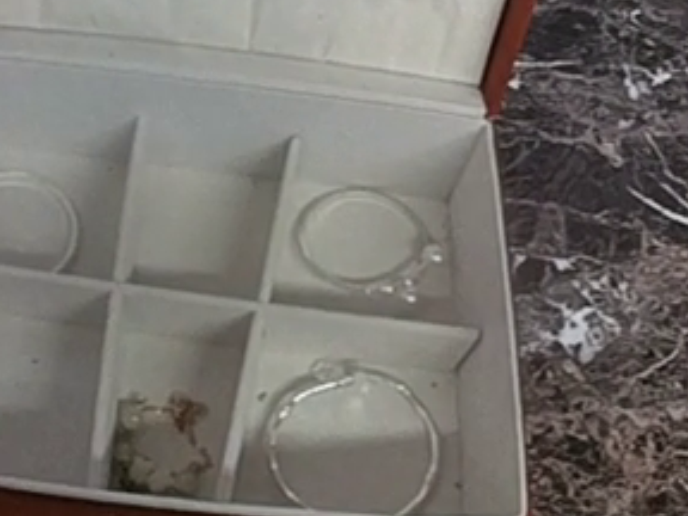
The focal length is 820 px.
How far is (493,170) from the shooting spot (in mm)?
317

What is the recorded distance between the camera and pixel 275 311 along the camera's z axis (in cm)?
29.6

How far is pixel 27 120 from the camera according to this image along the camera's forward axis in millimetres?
328

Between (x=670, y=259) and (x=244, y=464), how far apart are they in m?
0.236

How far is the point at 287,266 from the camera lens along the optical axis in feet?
1.129

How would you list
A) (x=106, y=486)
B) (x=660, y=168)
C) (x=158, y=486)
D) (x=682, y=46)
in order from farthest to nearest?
1. (x=682, y=46)
2. (x=660, y=168)
3. (x=158, y=486)
4. (x=106, y=486)

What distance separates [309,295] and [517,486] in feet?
0.406

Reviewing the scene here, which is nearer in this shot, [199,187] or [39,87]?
[39,87]

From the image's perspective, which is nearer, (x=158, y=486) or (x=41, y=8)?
(x=158, y=486)

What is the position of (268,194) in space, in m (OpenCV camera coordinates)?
(-0.033, -0.028, 0.359)

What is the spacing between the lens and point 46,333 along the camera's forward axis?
1.008ft

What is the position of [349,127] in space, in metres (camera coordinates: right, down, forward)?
(0.003, -0.053, 0.335)

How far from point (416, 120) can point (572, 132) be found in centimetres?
13.1

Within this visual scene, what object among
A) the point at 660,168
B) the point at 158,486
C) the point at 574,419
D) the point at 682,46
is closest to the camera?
the point at 158,486

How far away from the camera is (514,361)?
276 millimetres

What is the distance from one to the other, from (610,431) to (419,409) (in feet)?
0.295

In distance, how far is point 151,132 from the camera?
0.337m

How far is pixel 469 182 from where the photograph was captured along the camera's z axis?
0.342 m

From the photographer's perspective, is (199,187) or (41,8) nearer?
(41,8)

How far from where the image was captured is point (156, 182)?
352mm

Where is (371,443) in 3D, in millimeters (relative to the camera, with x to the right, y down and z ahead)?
(11, 71, 311)

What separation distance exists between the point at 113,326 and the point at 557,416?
0.187m

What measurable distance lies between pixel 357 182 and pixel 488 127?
0.219 ft
